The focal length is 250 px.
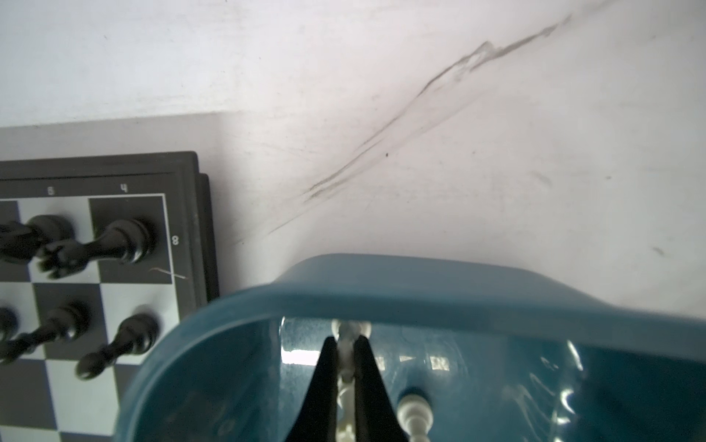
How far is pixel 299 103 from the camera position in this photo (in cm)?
10.9

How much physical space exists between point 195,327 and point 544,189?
0.420ft

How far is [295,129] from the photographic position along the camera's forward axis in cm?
11.1

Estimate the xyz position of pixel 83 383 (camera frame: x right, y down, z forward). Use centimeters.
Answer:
(-12.2, 7.7, 11.6)

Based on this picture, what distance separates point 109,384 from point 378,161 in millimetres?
157

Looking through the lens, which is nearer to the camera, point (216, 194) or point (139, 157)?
point (139, 157)

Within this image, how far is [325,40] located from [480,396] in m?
0.16

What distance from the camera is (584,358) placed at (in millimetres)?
101

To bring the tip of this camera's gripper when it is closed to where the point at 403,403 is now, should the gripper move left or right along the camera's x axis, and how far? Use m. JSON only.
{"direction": "right", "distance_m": 0.029}

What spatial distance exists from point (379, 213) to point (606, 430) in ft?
0.39

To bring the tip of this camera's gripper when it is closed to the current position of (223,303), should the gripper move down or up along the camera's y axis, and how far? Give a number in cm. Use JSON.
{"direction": "up", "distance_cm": 3.2}

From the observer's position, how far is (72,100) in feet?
0.40

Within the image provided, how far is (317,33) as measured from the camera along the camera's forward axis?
0.10m

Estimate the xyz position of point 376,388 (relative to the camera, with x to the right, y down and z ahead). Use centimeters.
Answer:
(0.9, 4.6, 6.7)

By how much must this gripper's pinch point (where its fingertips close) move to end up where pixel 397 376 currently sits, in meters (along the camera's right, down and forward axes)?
(0.026, 0.023, 0.021)

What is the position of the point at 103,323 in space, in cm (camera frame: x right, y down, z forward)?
(-10.8, 4.8, 11.1)

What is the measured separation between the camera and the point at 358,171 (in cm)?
11.0

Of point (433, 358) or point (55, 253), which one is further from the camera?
point (433, 358)

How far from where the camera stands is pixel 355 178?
0.361 feet

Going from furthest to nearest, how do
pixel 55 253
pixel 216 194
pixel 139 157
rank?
pixel 216 194, pixel 139 157, pixel 55 253

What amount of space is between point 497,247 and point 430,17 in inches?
3.67

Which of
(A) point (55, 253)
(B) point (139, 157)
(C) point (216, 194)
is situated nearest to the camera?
(A) point (55, 253)

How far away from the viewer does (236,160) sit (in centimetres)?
11.5

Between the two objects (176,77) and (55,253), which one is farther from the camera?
(176,77)

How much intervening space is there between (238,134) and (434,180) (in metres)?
0.09

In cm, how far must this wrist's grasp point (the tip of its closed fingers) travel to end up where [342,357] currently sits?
0.7

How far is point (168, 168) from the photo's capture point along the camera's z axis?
97 mm
